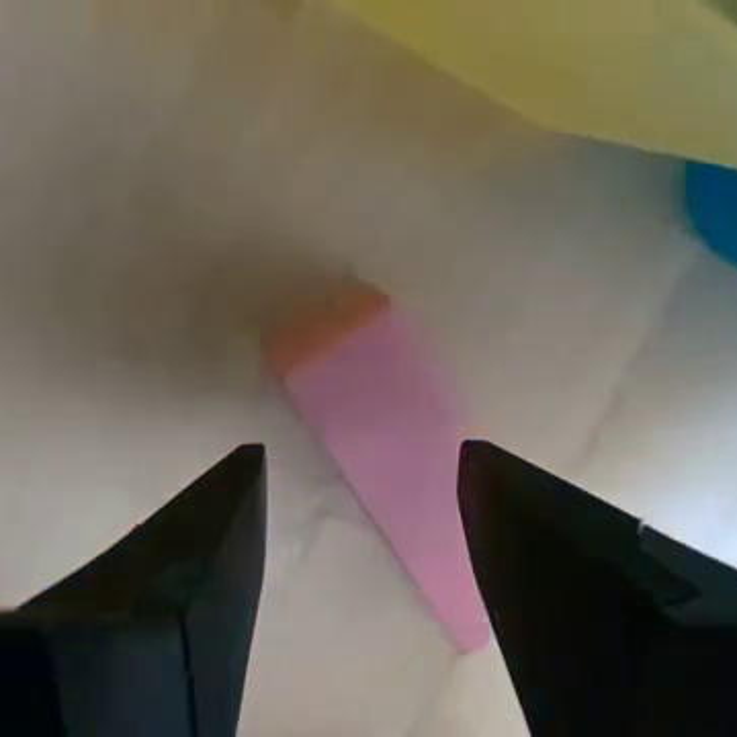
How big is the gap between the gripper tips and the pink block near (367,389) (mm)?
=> 17
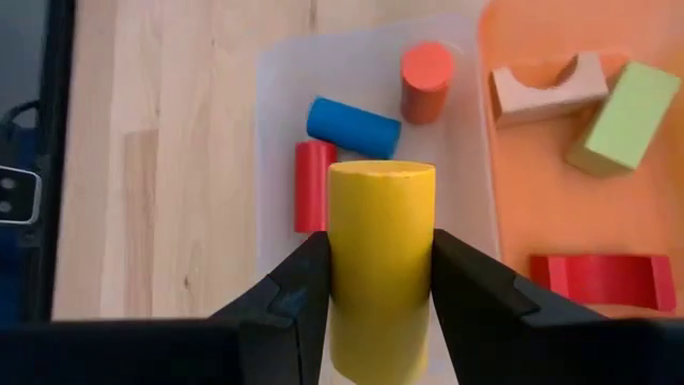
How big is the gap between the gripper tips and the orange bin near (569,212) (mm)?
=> 179
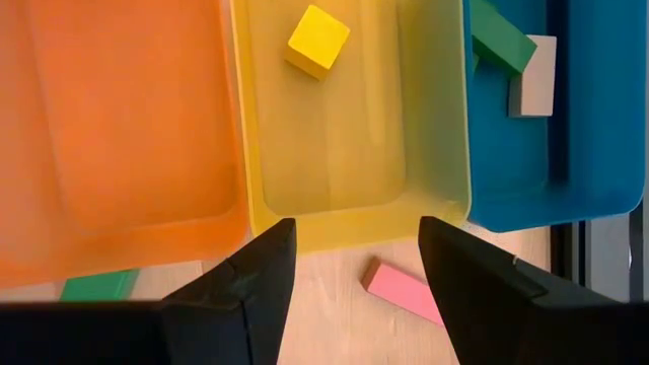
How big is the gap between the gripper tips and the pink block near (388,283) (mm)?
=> 152
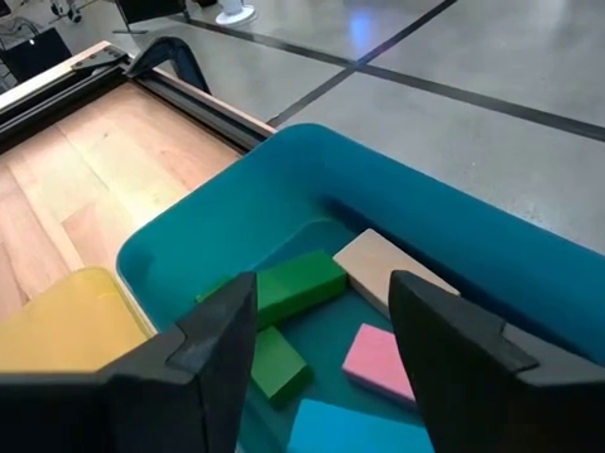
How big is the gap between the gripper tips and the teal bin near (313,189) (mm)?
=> 148
